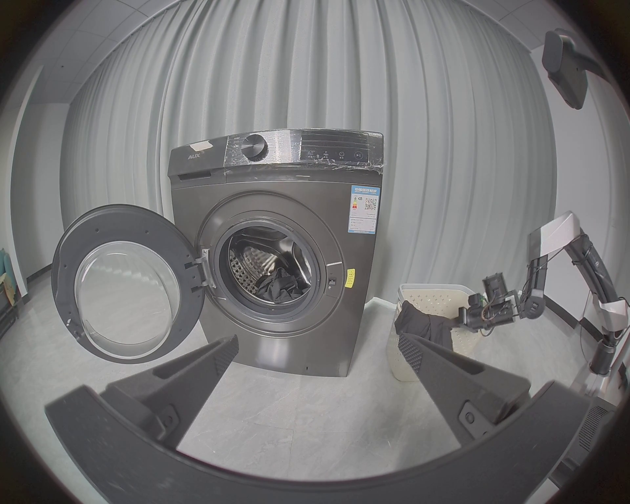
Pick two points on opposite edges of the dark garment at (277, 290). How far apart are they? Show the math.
True size ≈ 11.8 cm
Edges: (269, 274), (284, 302)
Apparent size = √((284 - 269)² + (302 - 274)²) = 32 px
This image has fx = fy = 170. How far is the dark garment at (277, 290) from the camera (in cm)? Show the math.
Depth = focal length × true size / apparent size = 170 × 11.8 / 32 = 62.7 cm
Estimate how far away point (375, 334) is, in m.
0.85
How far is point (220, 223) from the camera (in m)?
0.43
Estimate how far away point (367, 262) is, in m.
0.42
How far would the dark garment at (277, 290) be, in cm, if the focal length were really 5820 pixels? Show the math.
Depth = focal length × true size / apparent size = 5820 × 11.8 / 32 = 2146.1 cm
